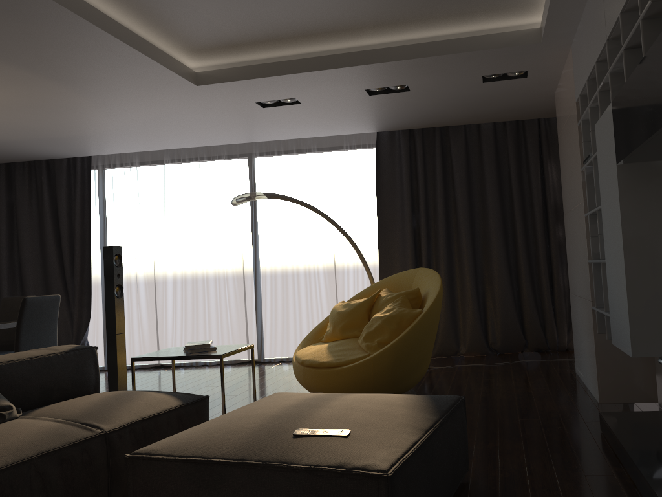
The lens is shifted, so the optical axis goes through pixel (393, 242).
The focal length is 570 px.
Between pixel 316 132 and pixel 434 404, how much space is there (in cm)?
414

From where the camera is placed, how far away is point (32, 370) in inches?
117

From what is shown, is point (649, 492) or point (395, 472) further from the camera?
point (649, 492)

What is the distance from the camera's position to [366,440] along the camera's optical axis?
1996mm

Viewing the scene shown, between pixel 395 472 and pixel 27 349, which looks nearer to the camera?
pixel 395 472

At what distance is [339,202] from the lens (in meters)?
6.68

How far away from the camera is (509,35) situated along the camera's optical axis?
3970 millimetres

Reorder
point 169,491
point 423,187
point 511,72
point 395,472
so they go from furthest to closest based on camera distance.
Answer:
point 423,187
point 511,72
point 169,491
point 395,472

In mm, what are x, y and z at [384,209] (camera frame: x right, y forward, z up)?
(-101, 6282, 362)

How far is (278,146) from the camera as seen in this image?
22.3 ft

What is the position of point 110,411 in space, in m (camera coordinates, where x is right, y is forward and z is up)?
(-1.32, 2.64, -0.78)

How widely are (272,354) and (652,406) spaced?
4283 mm

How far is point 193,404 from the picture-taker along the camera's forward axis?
2.95m

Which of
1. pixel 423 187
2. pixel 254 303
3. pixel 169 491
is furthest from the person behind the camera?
pixel 254 303

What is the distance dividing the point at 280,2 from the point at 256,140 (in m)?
2.82

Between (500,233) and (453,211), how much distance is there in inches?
22.6

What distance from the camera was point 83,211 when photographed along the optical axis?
6764 mm

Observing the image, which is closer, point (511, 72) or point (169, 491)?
point (169, 491)

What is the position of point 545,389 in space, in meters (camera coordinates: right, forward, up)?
(1.19, 4.44, -1.14)

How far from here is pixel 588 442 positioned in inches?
122

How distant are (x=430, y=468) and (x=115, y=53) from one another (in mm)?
3236

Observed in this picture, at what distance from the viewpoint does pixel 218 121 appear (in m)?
5.38

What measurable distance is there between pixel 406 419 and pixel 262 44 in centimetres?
302
